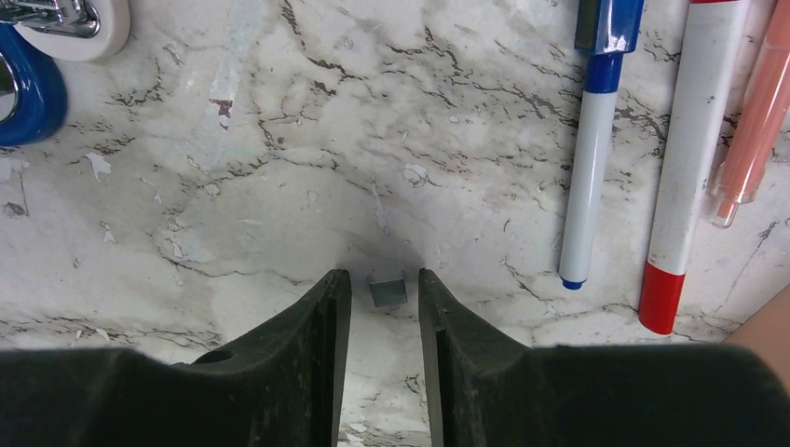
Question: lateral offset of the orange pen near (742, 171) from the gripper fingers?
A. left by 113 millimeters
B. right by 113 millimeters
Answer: B

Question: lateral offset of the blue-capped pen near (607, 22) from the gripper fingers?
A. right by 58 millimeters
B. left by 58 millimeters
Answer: A

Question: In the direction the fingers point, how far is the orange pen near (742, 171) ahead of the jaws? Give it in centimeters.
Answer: 1.2 centimeters.

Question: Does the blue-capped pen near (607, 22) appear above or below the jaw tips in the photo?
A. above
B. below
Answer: A

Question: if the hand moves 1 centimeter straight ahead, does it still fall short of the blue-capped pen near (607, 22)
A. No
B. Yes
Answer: B

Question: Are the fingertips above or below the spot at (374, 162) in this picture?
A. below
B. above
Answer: A

